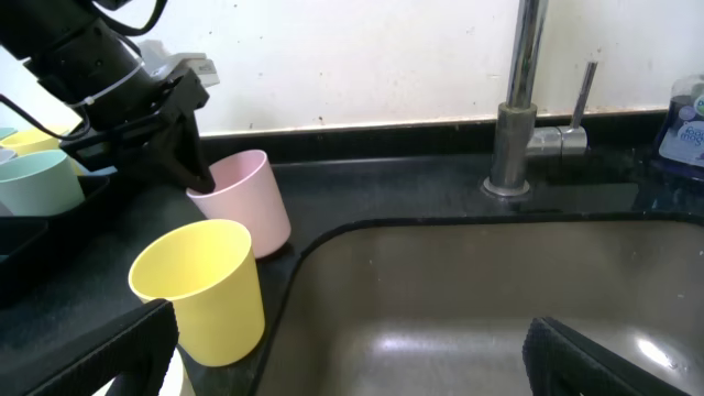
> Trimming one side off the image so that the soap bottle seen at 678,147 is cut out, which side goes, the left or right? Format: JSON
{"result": "right"}
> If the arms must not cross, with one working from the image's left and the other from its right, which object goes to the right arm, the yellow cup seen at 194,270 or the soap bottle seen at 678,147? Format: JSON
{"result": "the soap bottle"}
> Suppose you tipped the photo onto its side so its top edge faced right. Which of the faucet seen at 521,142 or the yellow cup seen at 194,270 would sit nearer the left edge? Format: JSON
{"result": "the yellow cup"}
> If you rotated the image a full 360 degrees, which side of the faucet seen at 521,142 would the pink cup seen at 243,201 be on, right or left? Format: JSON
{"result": "left"}
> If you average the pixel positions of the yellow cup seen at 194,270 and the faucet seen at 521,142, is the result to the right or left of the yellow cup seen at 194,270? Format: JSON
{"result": "right"}
